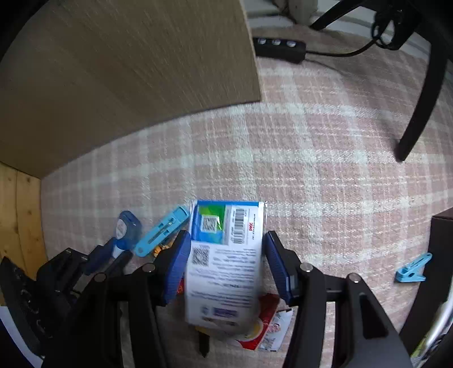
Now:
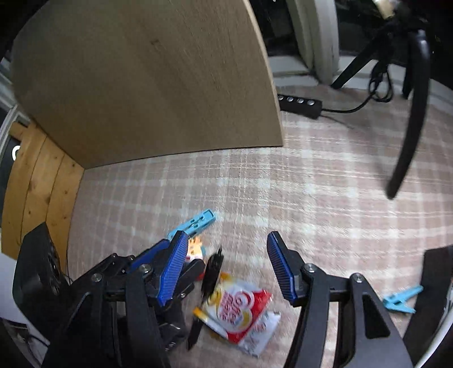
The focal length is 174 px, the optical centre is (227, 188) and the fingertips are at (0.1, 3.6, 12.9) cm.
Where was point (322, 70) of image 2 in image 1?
[299, 9]
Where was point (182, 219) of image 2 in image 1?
[147, 219]
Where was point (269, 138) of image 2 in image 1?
[241, 93]
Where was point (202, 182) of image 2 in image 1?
[160, 167]
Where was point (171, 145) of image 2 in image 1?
[116, 128]
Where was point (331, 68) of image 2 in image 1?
[309, 8]
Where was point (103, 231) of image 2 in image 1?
[72, 247]
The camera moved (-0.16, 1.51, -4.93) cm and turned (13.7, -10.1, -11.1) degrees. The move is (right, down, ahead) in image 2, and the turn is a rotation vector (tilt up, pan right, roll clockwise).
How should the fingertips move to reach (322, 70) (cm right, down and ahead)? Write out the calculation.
Same point in image 1: (299, 9)
Lens distortion: too large to triangulate
Depth ≈ 17.3 cm
Right of the camera ≈ 13.3 cm
Down from the camera ≈ -16.5 cm
From the fingertips = (right, down, depth) − fingertips = (13.3, -16.5, 17.3) − (0.1, 3.6, 12.9) = (13.2, -20.1, 4.4) cm
Between the fingers? no
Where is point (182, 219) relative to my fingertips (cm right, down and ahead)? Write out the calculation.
Same point in image 1: (147, 219)
Lens distortion: small
With the camera's turn undone = (147, 219) rotated by (-13.7, 10.1, 11.1) degrees = (170, 247)
Disparity in y = 247 − 219 = 28 px
Pixels from centre = 247 − 188 = 59 px
Depth = (focal length × move down − pixels from centre × move ahead) / disparity = (174 × 1.51 − 59 × (-4.93)) / 28 = (262.74 − (-290.87)) / 28 = 553.61 / 28 = 19.8 cm
Right of the camera ≈ -5.3 cm
Down from the camera ≈ 3.6 cm
From the fingertips = (right, down, depth) − fingertips = (-5.3, 3.6, 19.8) − (0.1, 3.6, 12.9) = (-5.4, 0.0, 6.9) cm
Between the fingers? no
